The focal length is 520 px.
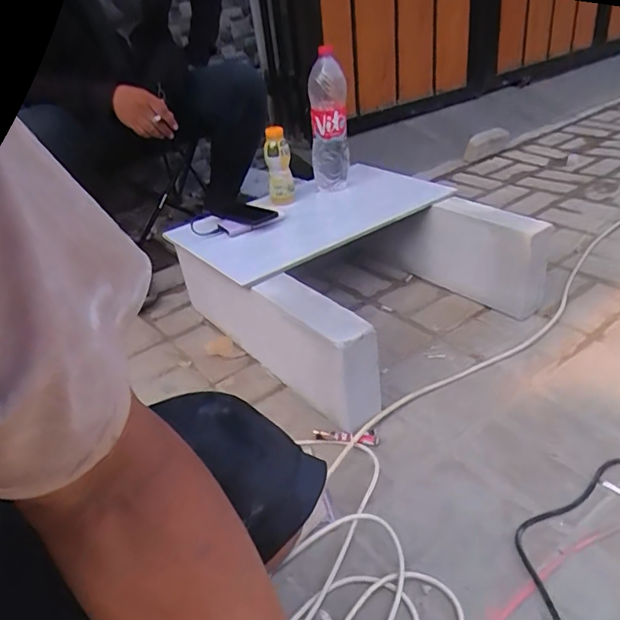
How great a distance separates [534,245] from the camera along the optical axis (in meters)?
1.05

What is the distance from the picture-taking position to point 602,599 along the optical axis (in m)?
0.63

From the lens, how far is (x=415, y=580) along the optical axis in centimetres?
67.2

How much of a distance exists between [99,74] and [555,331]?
107.2 cm

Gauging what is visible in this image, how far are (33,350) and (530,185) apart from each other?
178.4 centimetres

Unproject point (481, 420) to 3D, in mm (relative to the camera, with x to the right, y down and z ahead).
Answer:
(295, 190, 904)

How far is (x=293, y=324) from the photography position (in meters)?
0.87

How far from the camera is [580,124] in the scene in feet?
7.10

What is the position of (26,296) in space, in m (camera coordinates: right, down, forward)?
(-0.105, -0.005, 0.193)

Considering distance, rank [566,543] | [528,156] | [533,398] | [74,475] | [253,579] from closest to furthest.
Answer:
[74,475], [253,579], [566,543], [533,398], [528,156]

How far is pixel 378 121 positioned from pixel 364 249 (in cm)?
94.5

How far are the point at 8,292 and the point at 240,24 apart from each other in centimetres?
182.3

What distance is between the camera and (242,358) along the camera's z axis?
1.12 m

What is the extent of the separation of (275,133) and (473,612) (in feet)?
3.08

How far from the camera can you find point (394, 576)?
2.203ft

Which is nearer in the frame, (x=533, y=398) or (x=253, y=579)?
(x=253, y=579)

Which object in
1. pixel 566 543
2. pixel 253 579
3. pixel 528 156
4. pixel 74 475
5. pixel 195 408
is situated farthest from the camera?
pixel 528 156

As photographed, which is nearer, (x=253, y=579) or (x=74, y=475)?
(x=74, y=475)

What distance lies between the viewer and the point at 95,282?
262 mm

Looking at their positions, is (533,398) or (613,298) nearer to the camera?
(533,398)

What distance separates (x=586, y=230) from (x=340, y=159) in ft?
2.38

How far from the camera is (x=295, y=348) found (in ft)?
2.98

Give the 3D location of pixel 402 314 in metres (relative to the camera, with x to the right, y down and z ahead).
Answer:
(0.210, 0.011, 1.199)
